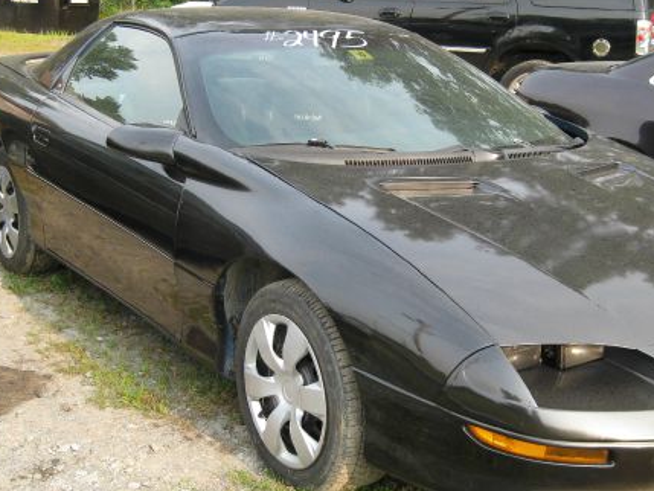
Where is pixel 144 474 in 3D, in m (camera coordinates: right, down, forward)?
(-0.58, 0.73, 3.33)

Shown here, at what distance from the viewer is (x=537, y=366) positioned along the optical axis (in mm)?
2686

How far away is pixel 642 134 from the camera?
534 centimetres

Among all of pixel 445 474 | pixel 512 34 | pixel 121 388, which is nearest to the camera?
pixel 445 474

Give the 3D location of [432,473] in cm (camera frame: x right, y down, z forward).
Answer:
(28, 60, 272)

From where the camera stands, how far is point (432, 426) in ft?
8.79

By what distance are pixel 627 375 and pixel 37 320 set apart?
2918 millimetres

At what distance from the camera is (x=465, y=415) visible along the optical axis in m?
2.60

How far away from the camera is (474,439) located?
2.61 m

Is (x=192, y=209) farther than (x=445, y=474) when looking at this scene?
Yes

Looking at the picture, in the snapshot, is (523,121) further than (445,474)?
Yes

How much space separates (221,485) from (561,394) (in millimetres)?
1191

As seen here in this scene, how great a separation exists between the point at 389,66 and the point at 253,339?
59.1 inches

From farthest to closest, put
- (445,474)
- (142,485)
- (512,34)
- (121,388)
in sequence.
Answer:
(512,34)
(121,388)
(142,485)
(445,474)

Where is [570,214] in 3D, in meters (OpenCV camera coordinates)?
(0.78, -0.10, 3.28)

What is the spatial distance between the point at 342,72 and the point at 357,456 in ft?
5.64

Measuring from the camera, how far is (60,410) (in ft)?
12.5

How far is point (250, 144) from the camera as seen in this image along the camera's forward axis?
144 inches

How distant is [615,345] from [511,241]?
0.51m

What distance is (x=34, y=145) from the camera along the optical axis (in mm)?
4701

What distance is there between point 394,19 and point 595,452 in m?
8.03

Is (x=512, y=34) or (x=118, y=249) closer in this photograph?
(x=118, y=249)

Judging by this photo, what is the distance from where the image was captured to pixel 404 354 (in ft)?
8.94
